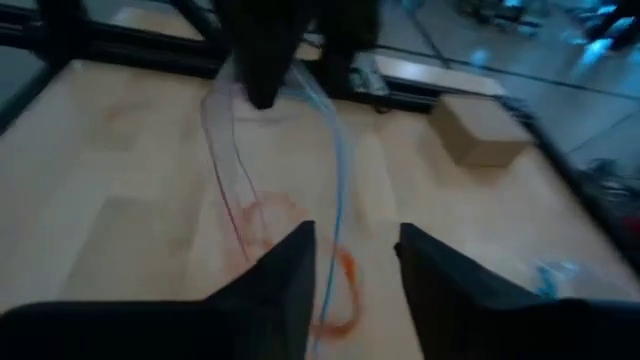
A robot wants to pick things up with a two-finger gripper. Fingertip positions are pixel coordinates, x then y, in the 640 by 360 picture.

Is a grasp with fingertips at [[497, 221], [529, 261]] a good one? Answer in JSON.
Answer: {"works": false, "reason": "misses"}

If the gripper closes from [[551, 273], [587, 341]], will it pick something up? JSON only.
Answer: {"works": false, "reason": "slips"}

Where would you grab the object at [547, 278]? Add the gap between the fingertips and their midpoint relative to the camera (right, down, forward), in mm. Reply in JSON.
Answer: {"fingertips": [[528, 257], [563, 305]], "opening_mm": 58, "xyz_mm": [247, 111, 357]}

